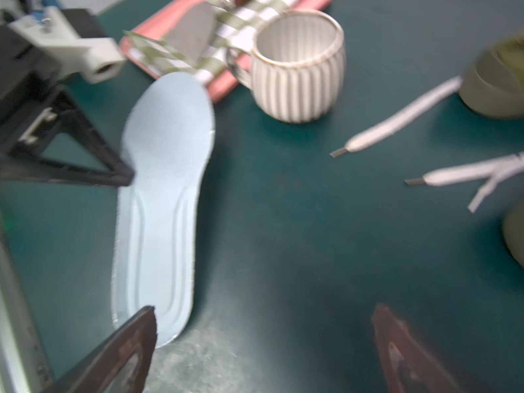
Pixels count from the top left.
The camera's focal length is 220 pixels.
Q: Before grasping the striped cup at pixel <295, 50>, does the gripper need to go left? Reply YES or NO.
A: NO
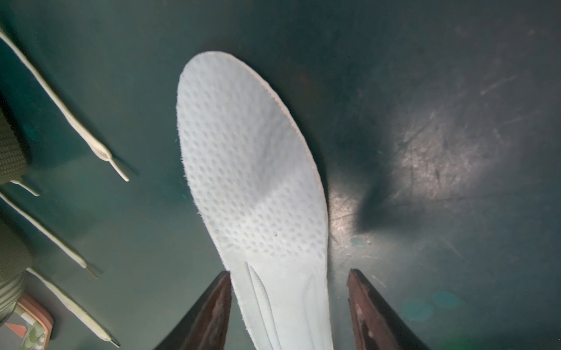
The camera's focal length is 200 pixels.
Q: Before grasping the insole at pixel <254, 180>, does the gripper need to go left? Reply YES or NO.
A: YES
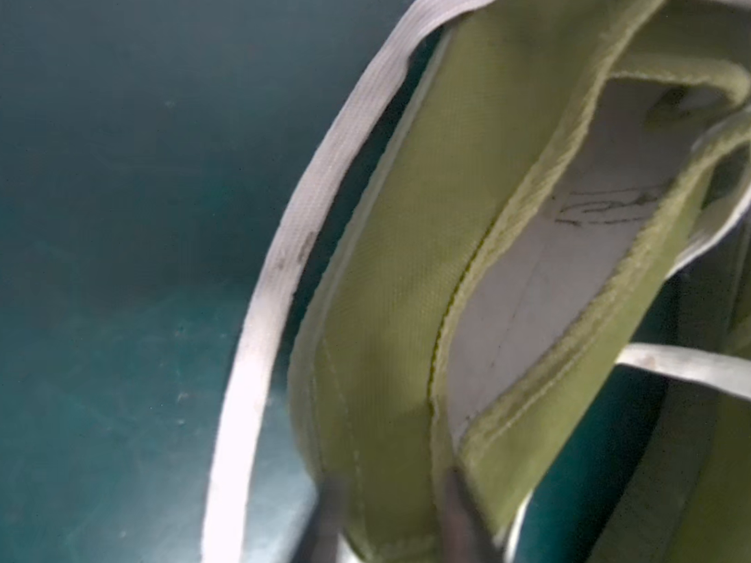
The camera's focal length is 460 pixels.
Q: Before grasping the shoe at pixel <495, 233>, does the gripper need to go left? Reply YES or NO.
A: NO
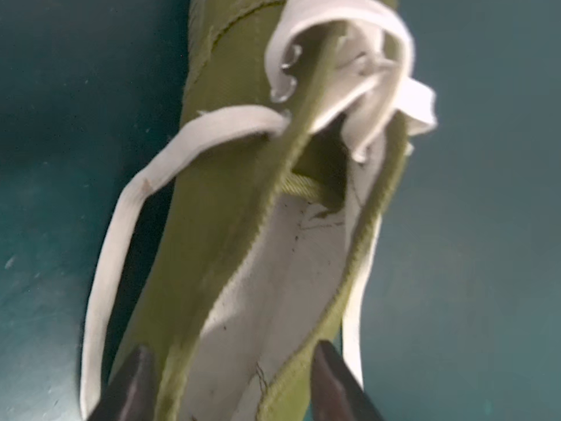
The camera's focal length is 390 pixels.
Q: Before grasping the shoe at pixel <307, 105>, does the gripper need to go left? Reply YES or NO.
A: NO
